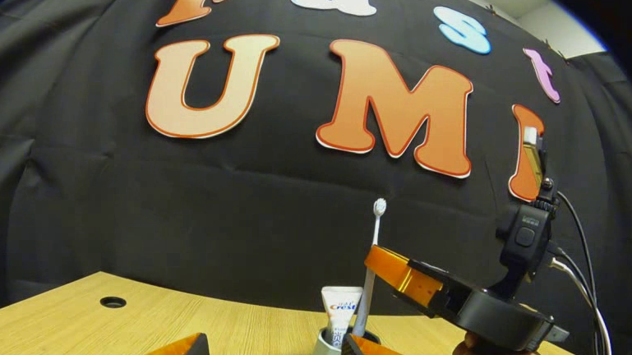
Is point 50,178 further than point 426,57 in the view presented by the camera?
No

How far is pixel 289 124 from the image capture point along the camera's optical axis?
533mm

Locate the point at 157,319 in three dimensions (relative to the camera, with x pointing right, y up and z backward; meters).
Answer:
(-0.284, -0.283, -0.344)

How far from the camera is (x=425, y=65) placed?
1.924 feet

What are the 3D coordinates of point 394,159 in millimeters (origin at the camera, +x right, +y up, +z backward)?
(171, 48, -559)

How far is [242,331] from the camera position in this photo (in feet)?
1.250

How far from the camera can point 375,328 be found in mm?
480

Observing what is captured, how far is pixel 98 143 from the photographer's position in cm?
47.3

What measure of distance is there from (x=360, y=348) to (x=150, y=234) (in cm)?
54.6

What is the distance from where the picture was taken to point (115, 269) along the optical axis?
463 mm

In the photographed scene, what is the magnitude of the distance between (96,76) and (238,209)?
0.567 meters

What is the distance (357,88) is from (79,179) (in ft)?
2.273

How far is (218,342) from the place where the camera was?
1.070 ft

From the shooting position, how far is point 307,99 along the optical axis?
1.775 ft

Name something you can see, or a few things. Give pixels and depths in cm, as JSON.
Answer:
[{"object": "toothpaste", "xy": [339, 311], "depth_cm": 24.8}]

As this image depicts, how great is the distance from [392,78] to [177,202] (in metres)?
0.579
